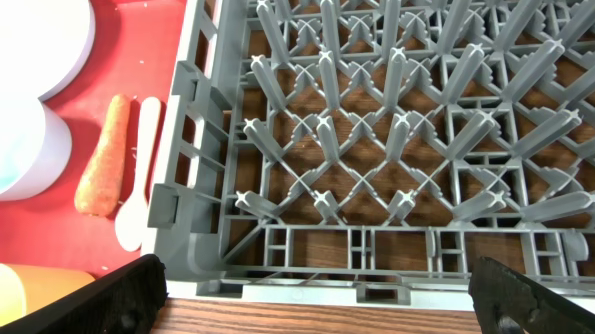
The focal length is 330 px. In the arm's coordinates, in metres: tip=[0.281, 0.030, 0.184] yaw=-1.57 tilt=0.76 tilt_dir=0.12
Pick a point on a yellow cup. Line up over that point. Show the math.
Yellow cup: pixel (34, 285)
Where the gripper would land: (342, 264)
Error right in the image ≈ -0.219 m
Error up in the image ≈ -0.017 m
Image right, in the arm's axes = (cos(yaw), sin(yaw)) = (cos(-1.57), sin(-1.57)) = (0.001, -1.000)
Image up, in the arm's axes = (-sin(yaw), cos(yaw)) = (1.000, 0.001)
Move = error right × image right + error up × image up = -0.219 × (0.001, -1.000) + (-0.017) × (1.000, 0.001) = (-0.017, 0.219) m
Target = tip + move = (0.281, 0.030) + (-0.017, 0.219) = (0.264, 0.249) m
Distance to move = √((-0.017)² + 0.219²) = 0.220 m
Lined up to begin with (within 0.02 m)? 0.220 ≥ 0.02, so no
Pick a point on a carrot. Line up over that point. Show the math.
Carrot: pixel (96, 198)
Where the gripper would land: (342, 264)
Error right in the image ≈ -0.223 m
Error up in the image ≈ 0.054 m
Image right, in the arm's axes = (cos(yaw), sin(yaw)) = (cos(-1.57), sin(-1.57)) = (0.001, -1.000)
Image up, in the arm's axes = (-sin(yaw), cos(yaw)) = (1.000, 0.001)
Move = error right × image right + error up × image up = -0.223 × (0.001, -1.000) + 0.054 × (1.000, 0.001) = (0.054, 0.223) m
Target = tip + move = (0.281, 0.030) + (0.054, 0.223) = (0.335, 0.253) m
Distance to move = √(0.054² + 0.223²) = 0.229 m
Lined up to begin with (within 0.02 m)? 0.229 ≥ 0.02, so no
